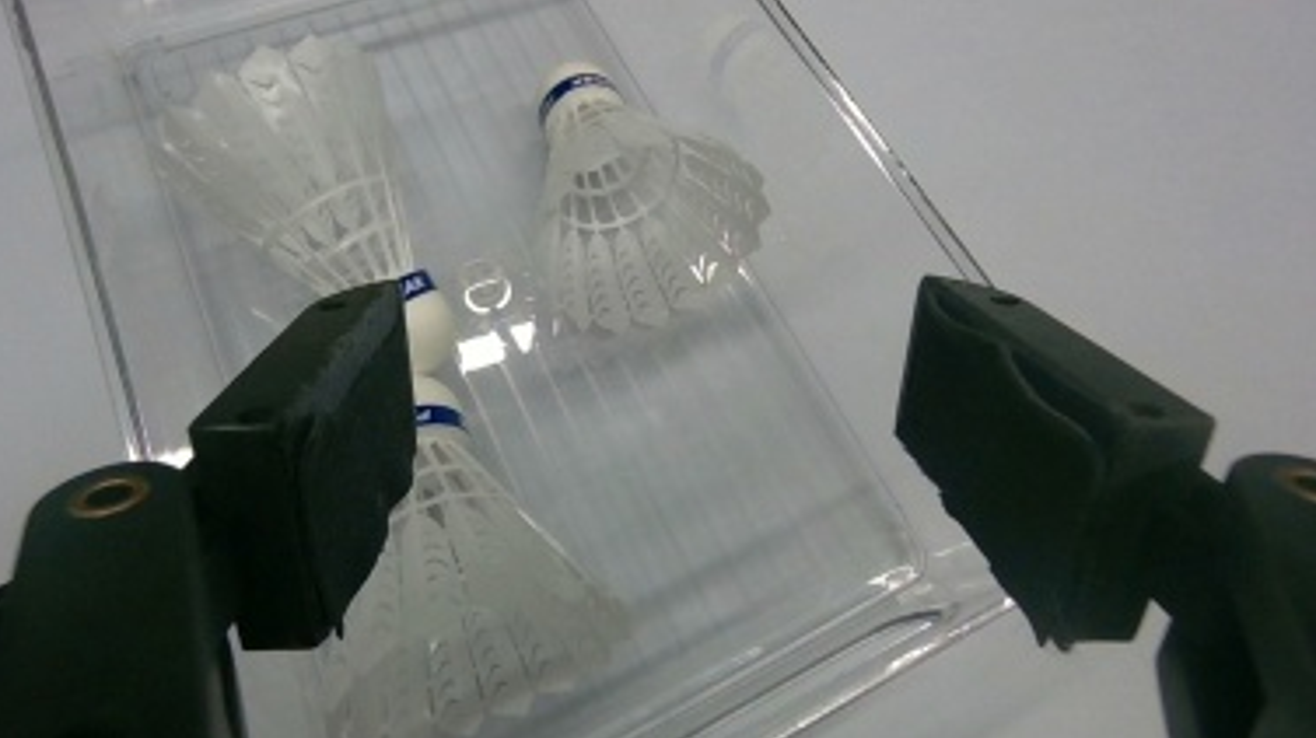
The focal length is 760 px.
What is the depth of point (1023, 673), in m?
0.20
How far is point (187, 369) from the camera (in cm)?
20.6
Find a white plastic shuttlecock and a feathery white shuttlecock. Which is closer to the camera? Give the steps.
White plastic shuttlecock: pixel (652, 197), depth ≈ 23.0 cm
Feathery white shuttlecock: pixel (278, 141), depth ≈ 17.4 cm
Compare the depths: 17.4 < 23.0
Answer: feathery white shuttlecock
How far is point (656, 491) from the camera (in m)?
0.21
